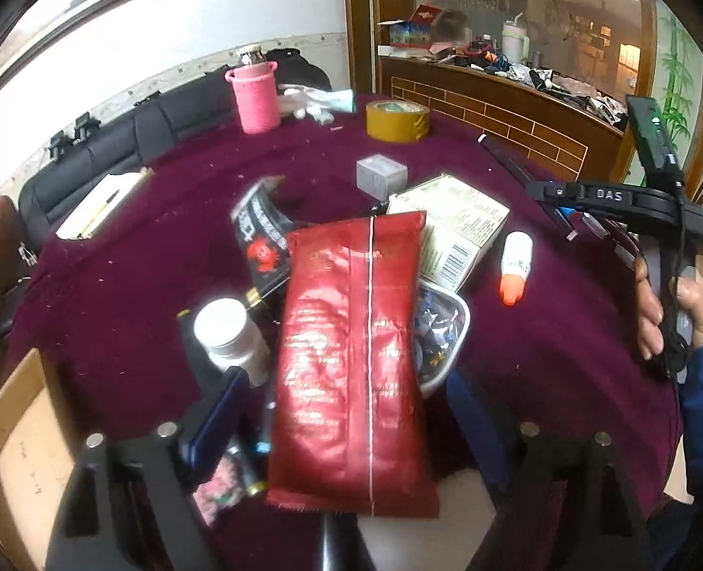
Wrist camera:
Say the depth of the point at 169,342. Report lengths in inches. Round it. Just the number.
7
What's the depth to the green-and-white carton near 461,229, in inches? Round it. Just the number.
7
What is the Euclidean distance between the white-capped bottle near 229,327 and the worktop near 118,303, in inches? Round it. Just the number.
8
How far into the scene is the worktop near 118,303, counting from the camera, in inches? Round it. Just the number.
9
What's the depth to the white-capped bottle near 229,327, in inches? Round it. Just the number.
5
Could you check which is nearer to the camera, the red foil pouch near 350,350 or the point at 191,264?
red foil pouch near 350,350
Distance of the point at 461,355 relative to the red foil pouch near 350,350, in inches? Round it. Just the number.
4
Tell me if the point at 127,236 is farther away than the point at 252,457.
yes
